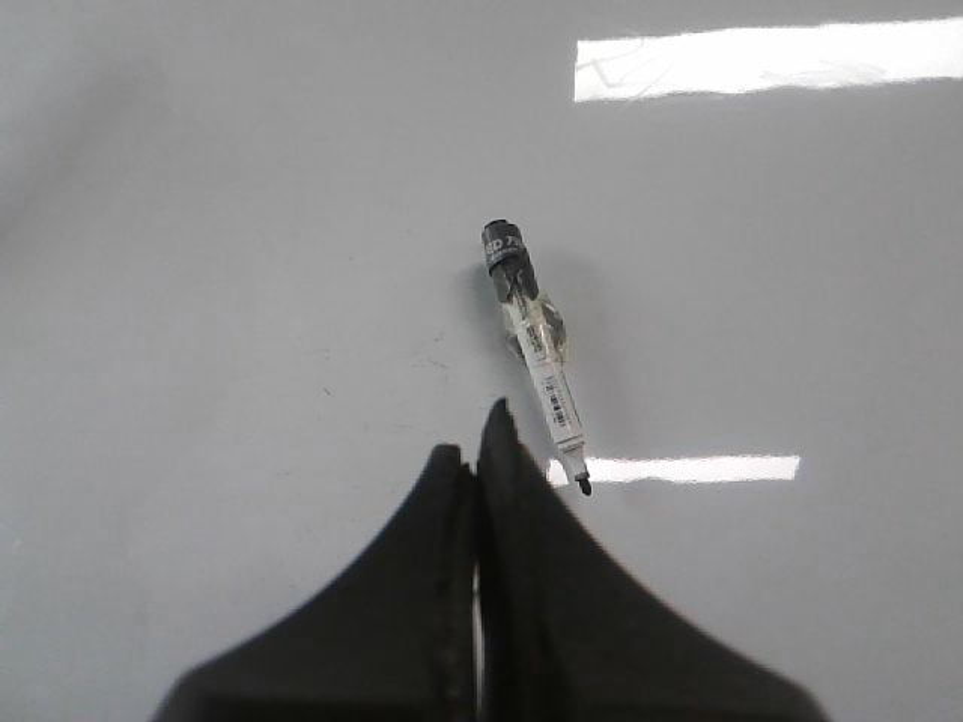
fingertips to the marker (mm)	237
